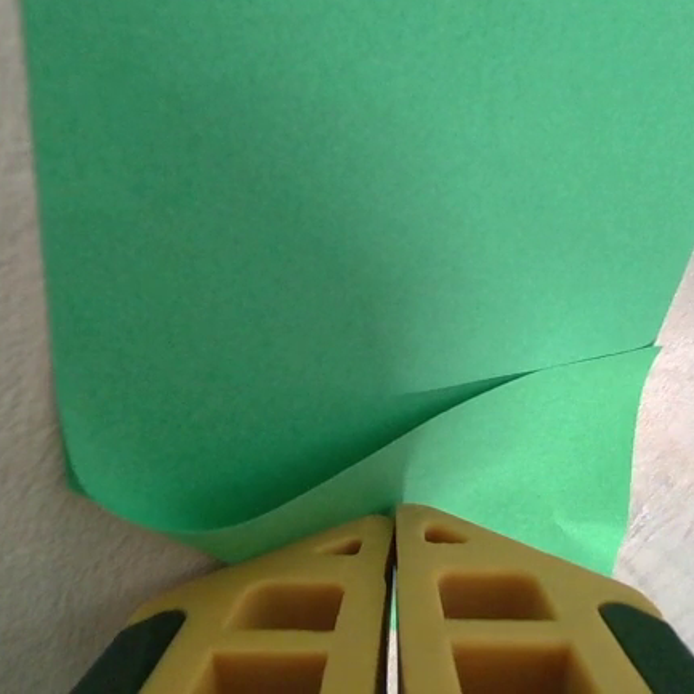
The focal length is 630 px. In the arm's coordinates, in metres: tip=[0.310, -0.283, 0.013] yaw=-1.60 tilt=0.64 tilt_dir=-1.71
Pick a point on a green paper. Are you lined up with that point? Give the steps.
Green paper: pixel (355, 326)
Spot straight below the gripper: (385, 533)
Offset right in the picture ≈ -0.006 m
Offset up in the picture ≈ 0.039 m
Picture right, in the arm's axes = (cos(yaw), sin(yaw)) = (cos(-1.60), sin(-1.60)) = (-0.029, -1.000)
Picture up, in the arm's axes = (-sin(yaw), cos(yaw)) = (1.000, -0.029)
Move = offset right × picture right + offset up × picture up = -0.006 × (-0.029, -1.000) + 0.039 × (1.000, -0.029) = (0.039, 0.005) m
New position = tip + move = (0.310, -0.283) + (0.039, 0.005) = (0.349, -0.278) m
Length of the move = √(0.039² + 0.005²) = 0.039 m
Lined up (within 0.02 m)? 0.039 ≥ 0.02, so no
